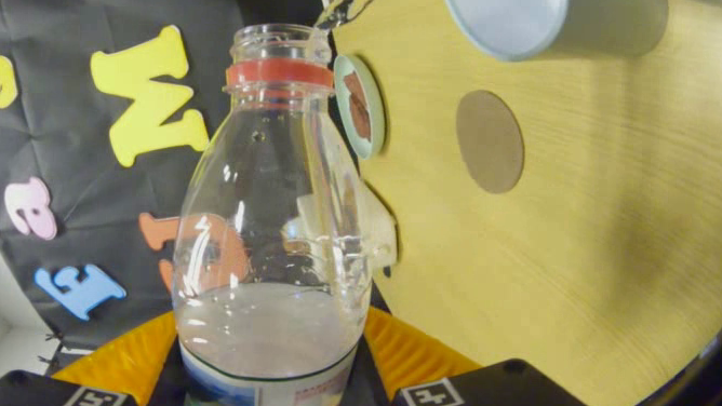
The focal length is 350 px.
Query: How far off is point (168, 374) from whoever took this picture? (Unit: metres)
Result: Roughly 0.087 m.
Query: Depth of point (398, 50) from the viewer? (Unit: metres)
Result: Point (398, 50) sits about 0.426 m away.
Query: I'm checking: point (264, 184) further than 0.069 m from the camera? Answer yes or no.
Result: Yes
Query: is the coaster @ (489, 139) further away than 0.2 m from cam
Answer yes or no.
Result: Yes
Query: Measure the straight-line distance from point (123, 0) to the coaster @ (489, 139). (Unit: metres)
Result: Approximately 0.893 m.
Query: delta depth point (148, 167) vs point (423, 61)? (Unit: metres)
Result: 0.430 m more distance.
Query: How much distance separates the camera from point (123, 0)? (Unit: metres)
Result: It's 0.587 m away.
